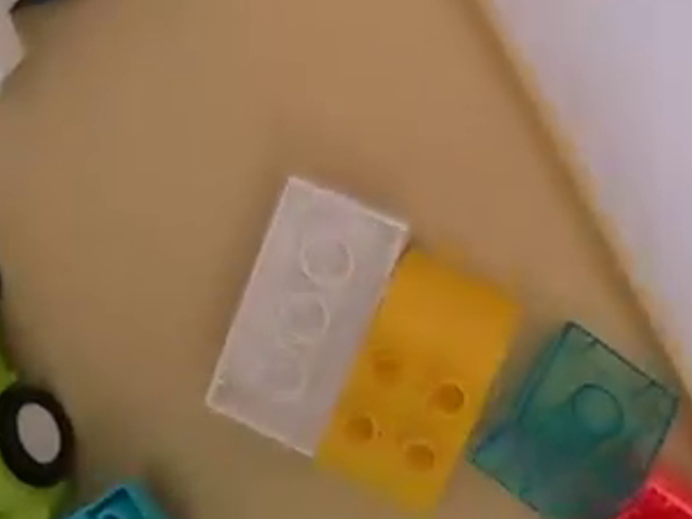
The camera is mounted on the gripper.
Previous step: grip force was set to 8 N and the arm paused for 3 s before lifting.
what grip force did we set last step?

8 N

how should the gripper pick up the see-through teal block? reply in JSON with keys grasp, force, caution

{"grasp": "pinch two opposite sides from above", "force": "light to moderate", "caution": "avoid bumping the red piece beside it"}

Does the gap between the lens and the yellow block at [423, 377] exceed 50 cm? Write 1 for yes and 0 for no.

0

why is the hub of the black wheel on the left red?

It's not red, it's white.

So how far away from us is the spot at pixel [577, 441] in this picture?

About 21.4 cm

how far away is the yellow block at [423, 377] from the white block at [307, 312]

About 3.4 cm

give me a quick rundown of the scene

Several toy building blocks lie on a tan surface, with a whitish translucent one touching a yellow one near the middle and a see-through teal one to their right. Part of a green toy with a black wheel shows at the left edge, and bits of light-blue and red pieces show along the bottom. A pale area fills the upper right corner.

